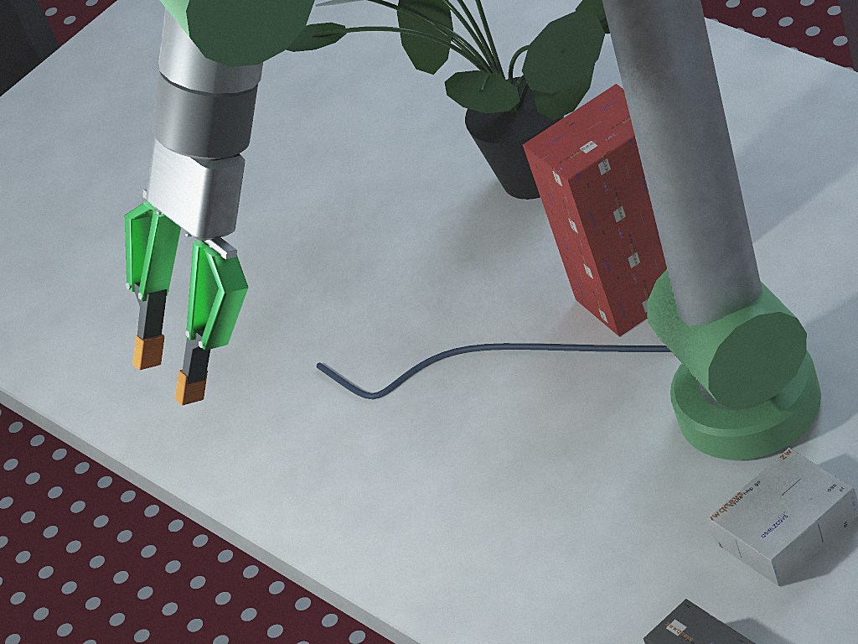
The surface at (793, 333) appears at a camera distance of 2.11 m.
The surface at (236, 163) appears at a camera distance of 1.83 m.
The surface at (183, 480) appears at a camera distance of 2.33 m.
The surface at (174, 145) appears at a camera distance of 1.81 m.
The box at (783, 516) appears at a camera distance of 2.07 m.
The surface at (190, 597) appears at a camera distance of 3.56 m.
